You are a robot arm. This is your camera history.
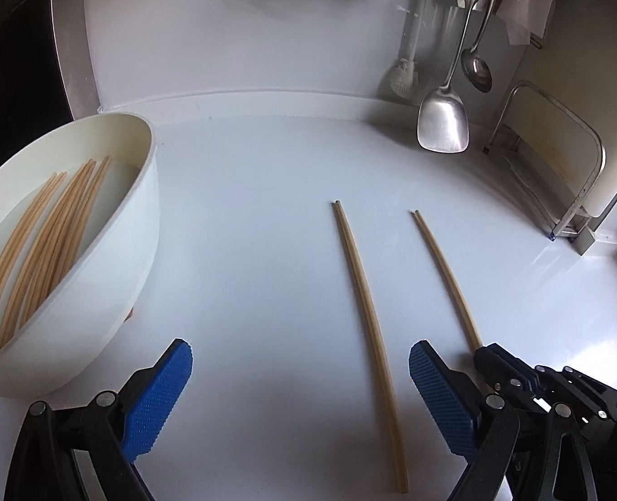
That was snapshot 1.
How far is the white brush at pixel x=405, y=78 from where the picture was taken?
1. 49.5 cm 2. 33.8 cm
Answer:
2.
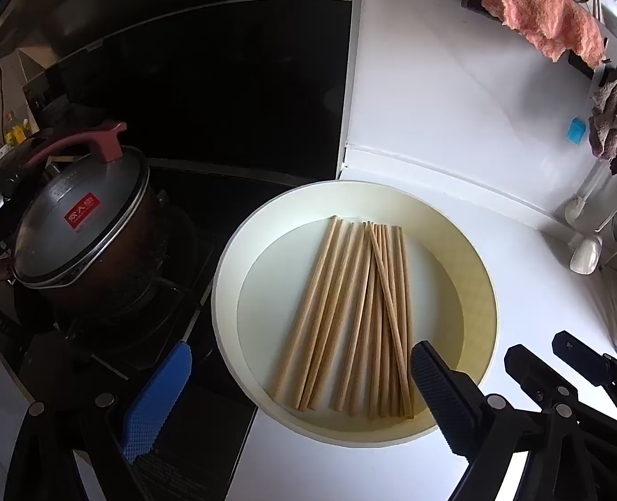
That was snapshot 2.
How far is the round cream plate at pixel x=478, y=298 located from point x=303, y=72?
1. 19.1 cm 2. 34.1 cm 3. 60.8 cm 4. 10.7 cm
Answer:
2.
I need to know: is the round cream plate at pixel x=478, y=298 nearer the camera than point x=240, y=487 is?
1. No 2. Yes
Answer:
1.
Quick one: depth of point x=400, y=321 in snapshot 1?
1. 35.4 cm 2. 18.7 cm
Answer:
2.
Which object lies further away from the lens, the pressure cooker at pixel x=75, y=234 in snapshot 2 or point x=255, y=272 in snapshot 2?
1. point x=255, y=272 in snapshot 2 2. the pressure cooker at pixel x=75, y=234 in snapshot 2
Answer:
1.
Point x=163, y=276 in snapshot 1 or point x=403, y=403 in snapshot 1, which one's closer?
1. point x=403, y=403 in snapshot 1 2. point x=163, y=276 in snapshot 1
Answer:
1.
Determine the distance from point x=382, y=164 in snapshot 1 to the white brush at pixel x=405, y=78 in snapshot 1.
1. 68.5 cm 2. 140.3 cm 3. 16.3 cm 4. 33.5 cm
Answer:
3.
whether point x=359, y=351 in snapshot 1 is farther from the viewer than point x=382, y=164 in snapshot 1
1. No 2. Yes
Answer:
1.
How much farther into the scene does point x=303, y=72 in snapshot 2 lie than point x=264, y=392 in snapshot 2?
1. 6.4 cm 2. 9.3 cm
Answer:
1.
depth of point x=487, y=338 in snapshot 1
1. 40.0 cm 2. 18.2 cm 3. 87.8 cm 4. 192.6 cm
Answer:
2.
